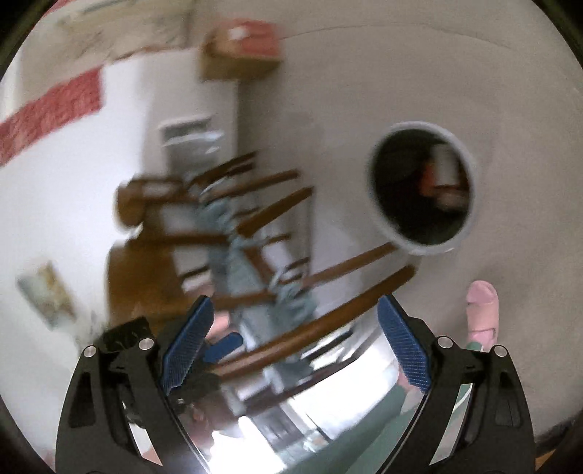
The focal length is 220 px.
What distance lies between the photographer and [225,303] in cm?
50.1

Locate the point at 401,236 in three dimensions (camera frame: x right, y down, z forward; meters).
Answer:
(0.214, -0.004, 0.410)

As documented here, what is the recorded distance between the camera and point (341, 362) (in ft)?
3.595

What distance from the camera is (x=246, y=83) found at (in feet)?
3.637

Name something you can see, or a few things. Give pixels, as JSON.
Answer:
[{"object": "pink slipper", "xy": [481, 310]}]

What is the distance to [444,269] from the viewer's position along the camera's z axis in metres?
0.581

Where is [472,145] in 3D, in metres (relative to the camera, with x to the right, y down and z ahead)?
(0.461, -0.241, 0.402)

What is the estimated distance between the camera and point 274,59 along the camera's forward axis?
81.6cm

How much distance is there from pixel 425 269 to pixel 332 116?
646mm

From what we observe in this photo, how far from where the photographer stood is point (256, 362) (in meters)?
0.409

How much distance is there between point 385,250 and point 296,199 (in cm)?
41.6

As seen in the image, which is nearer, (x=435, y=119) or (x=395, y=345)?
(x=395, y=345)

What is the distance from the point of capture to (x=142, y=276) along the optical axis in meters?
0.422

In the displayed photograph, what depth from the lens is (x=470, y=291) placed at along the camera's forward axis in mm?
493

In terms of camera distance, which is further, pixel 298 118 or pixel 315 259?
pixel 315 259

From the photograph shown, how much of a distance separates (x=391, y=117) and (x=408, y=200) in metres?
0.300

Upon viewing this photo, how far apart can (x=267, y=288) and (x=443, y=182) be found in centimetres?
52.1
